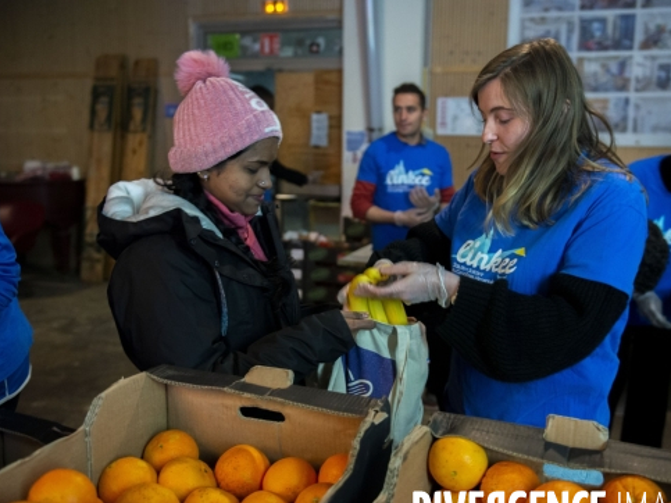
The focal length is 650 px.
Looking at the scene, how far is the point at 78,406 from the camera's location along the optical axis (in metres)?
3.77

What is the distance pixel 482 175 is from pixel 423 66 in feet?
13.1

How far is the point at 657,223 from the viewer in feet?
8.43

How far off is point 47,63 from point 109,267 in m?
2.26

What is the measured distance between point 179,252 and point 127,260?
0.11 m

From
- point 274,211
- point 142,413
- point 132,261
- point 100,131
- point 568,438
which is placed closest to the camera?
point 568,438

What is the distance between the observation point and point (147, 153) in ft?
21.5

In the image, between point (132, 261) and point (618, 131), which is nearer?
point (132, 261)

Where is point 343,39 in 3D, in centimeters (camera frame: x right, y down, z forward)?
(7, -185, 570)

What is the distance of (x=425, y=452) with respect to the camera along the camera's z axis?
926 mm

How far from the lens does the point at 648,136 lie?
189 inches

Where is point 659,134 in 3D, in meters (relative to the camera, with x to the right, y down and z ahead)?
(2.42, -0.88, 4.79)

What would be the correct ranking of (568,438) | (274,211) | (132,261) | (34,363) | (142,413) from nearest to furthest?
(568,438), (142,413), (132,261), (274,211), (34,363)

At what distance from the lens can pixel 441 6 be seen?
203 inches

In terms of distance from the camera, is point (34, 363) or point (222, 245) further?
point (34, 363)

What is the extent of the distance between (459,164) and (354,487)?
15.7 ft

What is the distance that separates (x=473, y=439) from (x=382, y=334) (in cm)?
49

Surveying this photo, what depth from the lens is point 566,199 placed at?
1285 mm

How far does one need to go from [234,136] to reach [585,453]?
0.99 m

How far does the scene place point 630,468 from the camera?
876 millimetres

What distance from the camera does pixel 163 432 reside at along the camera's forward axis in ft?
3.54

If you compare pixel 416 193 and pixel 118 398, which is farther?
pixel 416 193

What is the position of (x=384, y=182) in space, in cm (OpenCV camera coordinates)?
(29, -41, 385)
